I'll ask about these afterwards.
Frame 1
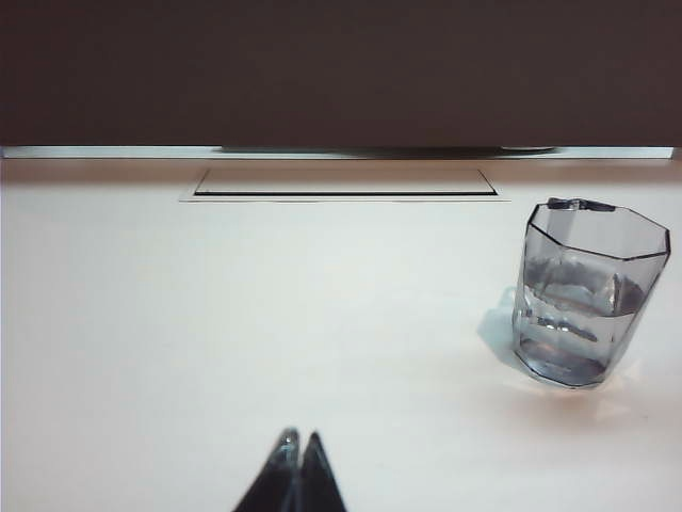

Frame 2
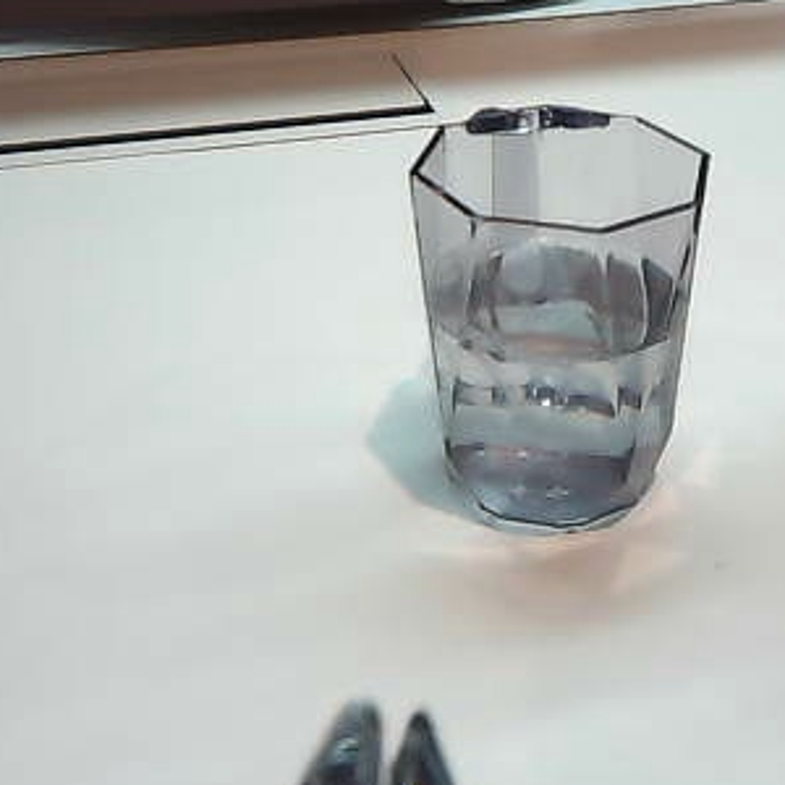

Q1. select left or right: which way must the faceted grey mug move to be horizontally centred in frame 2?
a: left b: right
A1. a

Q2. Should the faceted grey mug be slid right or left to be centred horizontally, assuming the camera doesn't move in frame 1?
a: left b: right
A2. a

